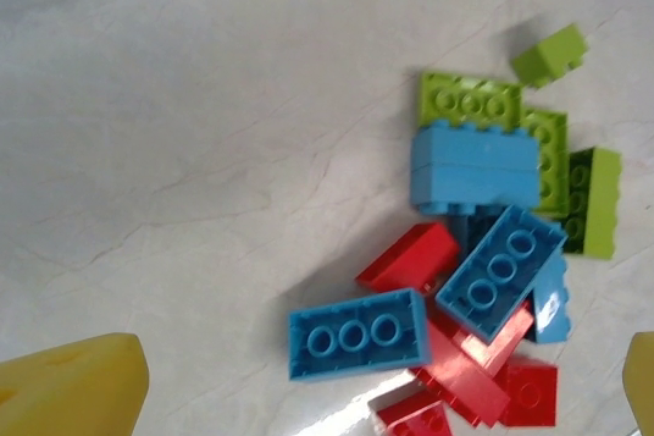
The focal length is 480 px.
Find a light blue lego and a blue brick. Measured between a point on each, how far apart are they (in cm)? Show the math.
Light blue lego: at (441, 144), depth ≈ 24.7 cm
Blue brick: at (372, 334), depth ≈ 21.4 cm
Difference across the image ≈ 9.3 cm
Depth difference = 24.7 − 21.4 = 3.3 cm
Distance = √(difference across the image² + depth difference²) = √(9.3² + 3.3²) = 9.9 cm
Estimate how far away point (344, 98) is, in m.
0.268
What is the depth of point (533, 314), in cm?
25.1
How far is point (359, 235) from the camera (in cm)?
26.0
